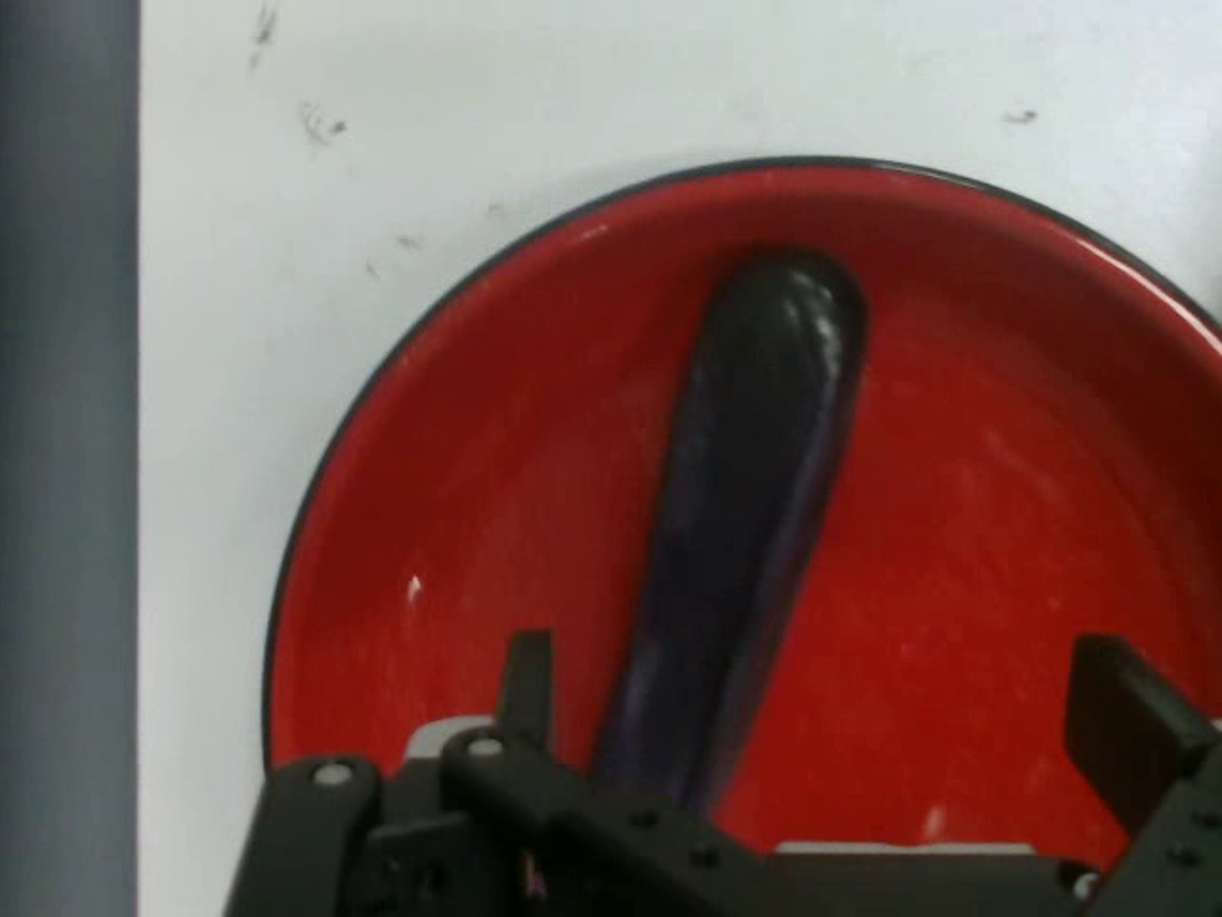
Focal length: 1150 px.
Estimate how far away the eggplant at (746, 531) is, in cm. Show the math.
True size ≈ 3.7 cm
Endpoints: (656, 504), (812, 551)
Size in the image = √((812 − 656)² + (551 − 504)²) = 163 px
Distance from the camera = focal length × true size ÷ size in the image = 1150 × 3.7 ÷ 163 = 26.1 cm
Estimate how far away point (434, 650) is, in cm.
30.4
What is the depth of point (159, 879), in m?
0.316
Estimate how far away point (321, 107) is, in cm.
33.4
